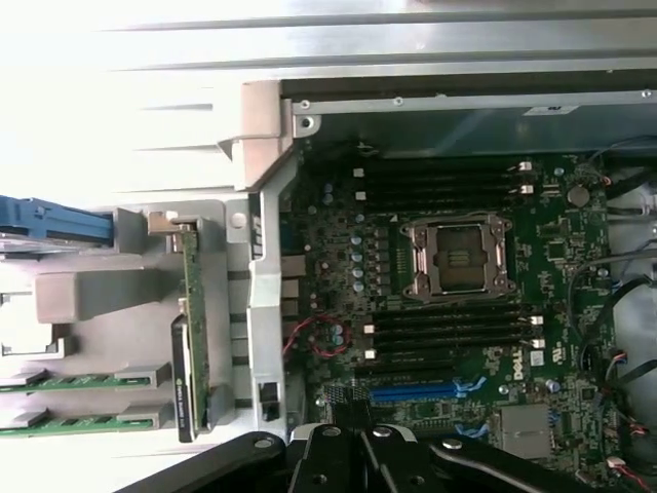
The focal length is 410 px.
By my estimate, the surface at column 259, row 164 is 0.21m from the camera.
distance from the surface at column 597, row 419 to the surface at column 259, row 164 is roughly 0.37m
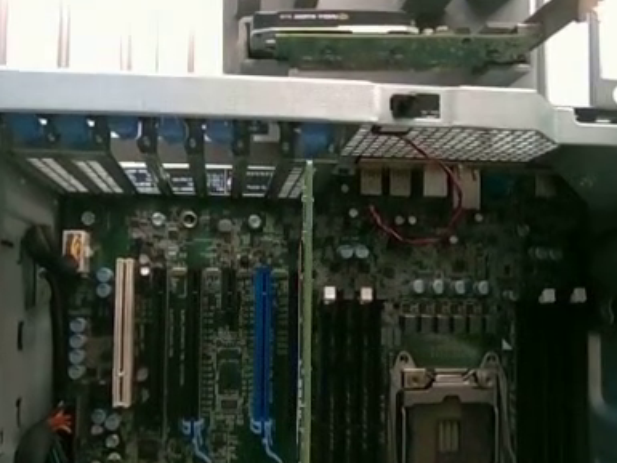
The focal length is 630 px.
By my estimate, the surface at column 510, row 446 is 0.39m from the camera.
distance from the surface at column 177, row 340 to the surface at column 117, row 447 is roughly 0.07m
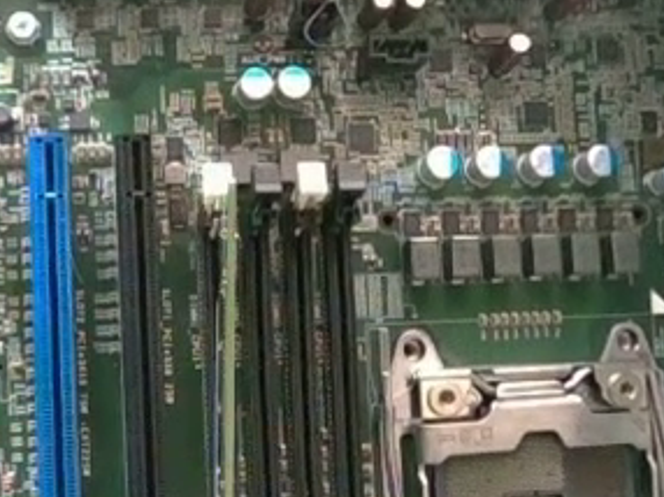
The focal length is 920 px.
By my estimate, the surface at column 491, row 423 is 0.23m from the camera.
distance from the surface at column 210, row 40 to the surface at column 358, row 196 is roughly 0.06m
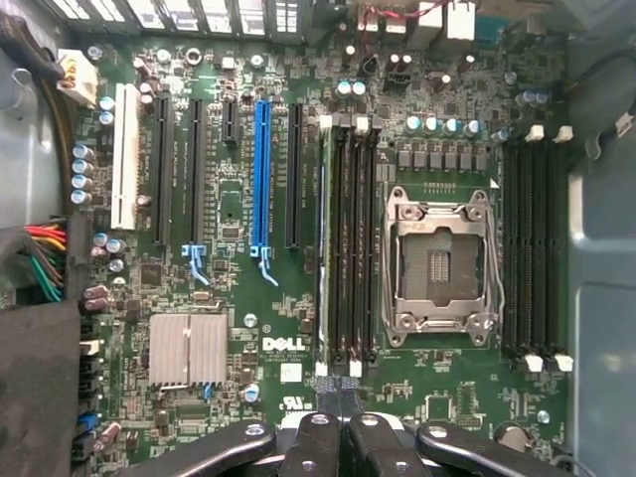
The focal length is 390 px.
By my estimate, the surface at column 558, row 165 is 0.26m from the camera.
distance from the surface at column 500, row 281 to the surface at column 42, row 102 is roughly 0.30m
